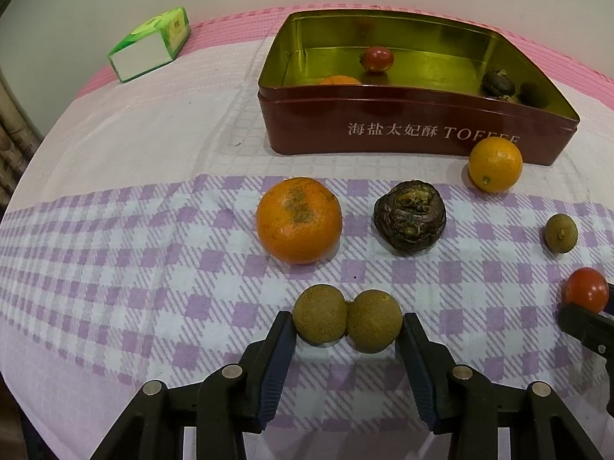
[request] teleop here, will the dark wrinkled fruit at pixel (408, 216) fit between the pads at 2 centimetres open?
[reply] no
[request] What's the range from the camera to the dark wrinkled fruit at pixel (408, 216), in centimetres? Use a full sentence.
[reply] The distance between the lens and the dark wrinkled fruit at pixel (408, 216) is 13 centimetres.
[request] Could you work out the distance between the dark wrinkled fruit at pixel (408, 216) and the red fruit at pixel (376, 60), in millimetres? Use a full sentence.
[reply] A straight line from the dark wrinkled fruit at pixel (408, 216) to the red fruit at pixel (376, 60) would be 168 millimetres long.
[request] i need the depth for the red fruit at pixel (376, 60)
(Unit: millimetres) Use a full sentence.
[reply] The red fruit at pixel (376, 60) appears at a camera distance of 205 millimetres.
